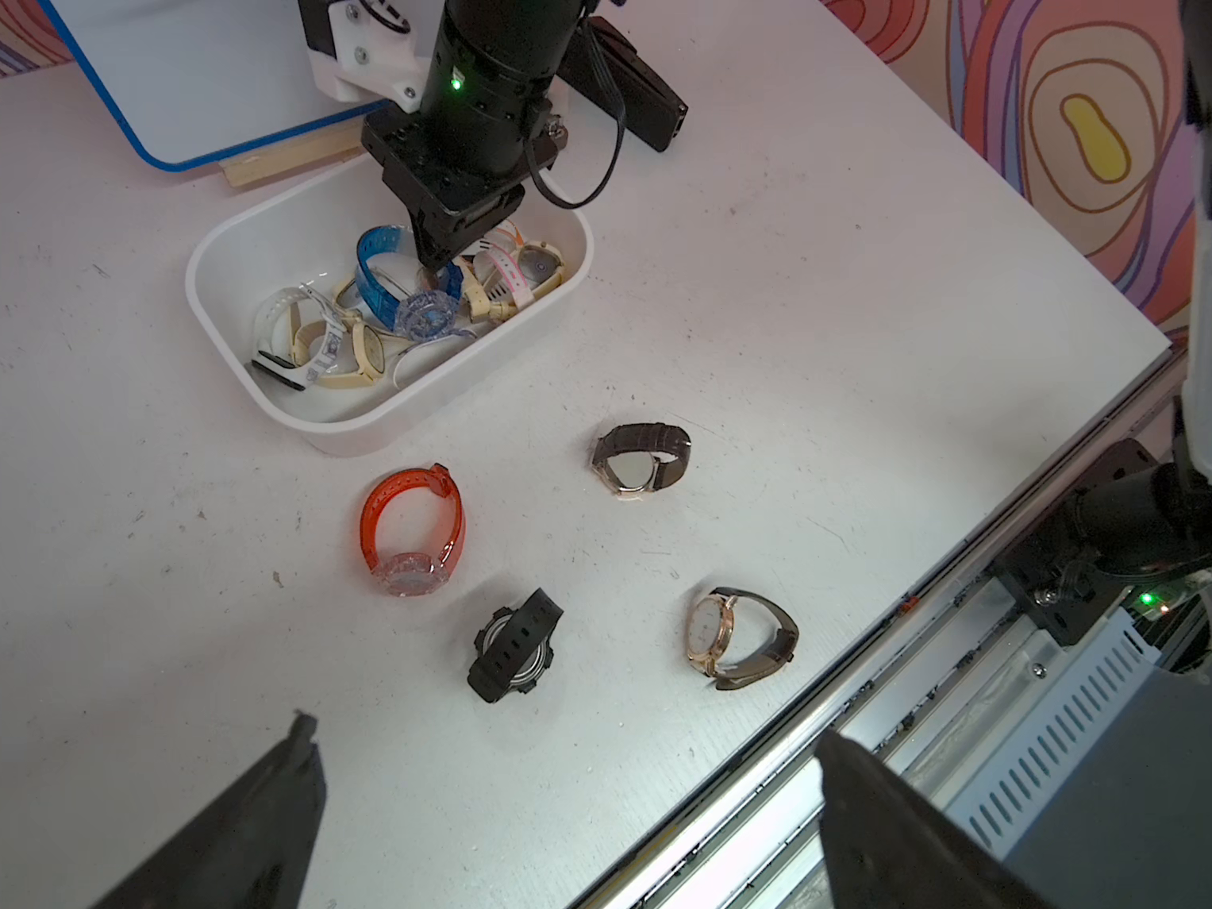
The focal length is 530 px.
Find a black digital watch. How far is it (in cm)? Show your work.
Position in the image: (513, 644)
Edge pixels: (478, 695), (552, 601)
Apparent size = √((552 − 478)² + (695 − 601)²) = 120 px
Actual size ≈ 6.1 cm
Distance = focal length × actual size / apparent size = 530 × 6.1 / 120 = 26.9 cm
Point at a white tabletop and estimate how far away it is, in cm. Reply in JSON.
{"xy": [45, 494], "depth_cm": 32.4}
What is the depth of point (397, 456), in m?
0.365
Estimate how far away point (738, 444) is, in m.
0.404
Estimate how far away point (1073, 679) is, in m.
0.369
